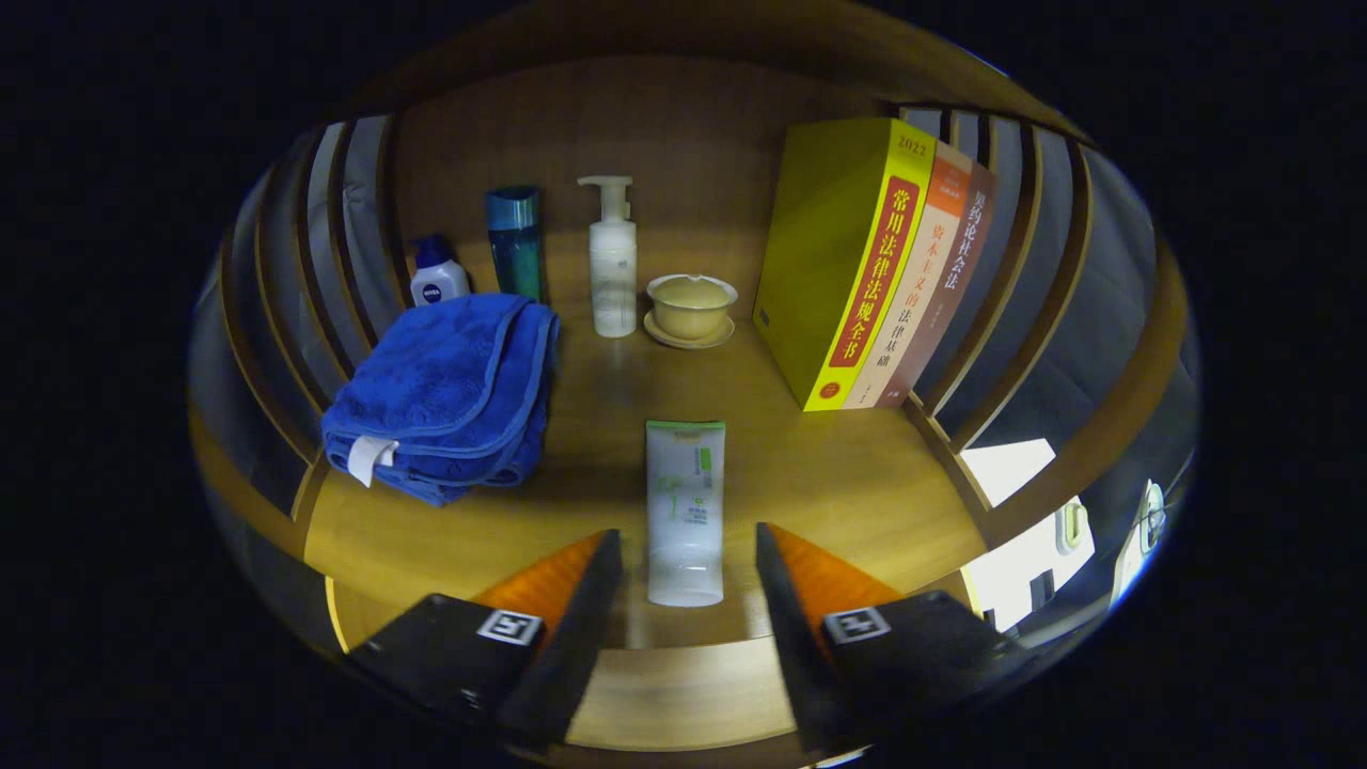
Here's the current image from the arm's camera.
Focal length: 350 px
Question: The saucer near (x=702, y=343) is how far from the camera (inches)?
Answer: I'd say 13.1 in.

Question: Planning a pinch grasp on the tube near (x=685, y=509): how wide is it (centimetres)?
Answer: Close to 4.0 cm.

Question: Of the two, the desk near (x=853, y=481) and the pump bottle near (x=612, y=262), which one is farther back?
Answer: My answer is the pump bottle.

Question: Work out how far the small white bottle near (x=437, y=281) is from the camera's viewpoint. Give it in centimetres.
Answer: Around 26.3 cm.

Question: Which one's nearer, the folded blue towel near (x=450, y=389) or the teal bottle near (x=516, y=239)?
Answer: The folded blue towel is in front.

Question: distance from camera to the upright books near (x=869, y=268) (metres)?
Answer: Somewhere near 0.189 m.

